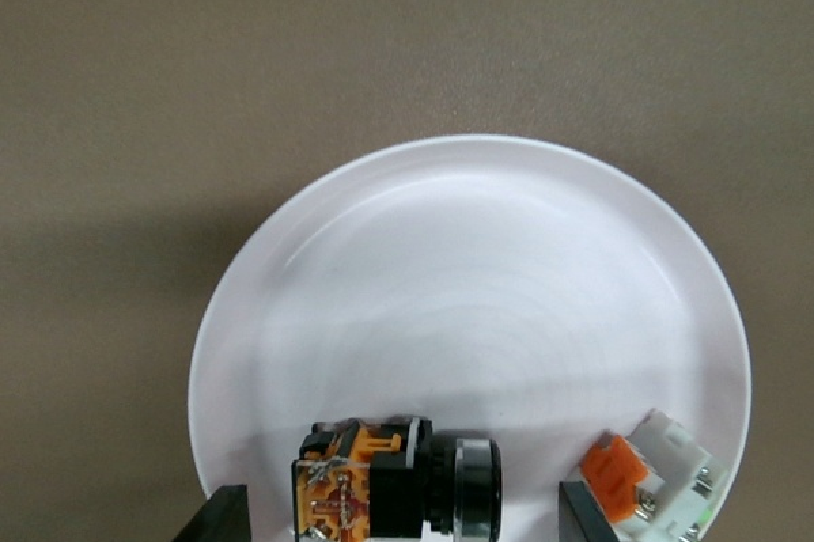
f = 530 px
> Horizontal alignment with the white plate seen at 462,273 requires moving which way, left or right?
right
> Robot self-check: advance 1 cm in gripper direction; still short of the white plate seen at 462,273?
yes
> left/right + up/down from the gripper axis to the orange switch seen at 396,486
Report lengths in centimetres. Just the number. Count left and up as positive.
[0.2, 0.2]
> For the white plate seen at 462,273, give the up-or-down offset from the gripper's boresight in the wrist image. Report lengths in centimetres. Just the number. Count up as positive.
6.7
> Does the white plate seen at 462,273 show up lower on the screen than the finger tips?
no
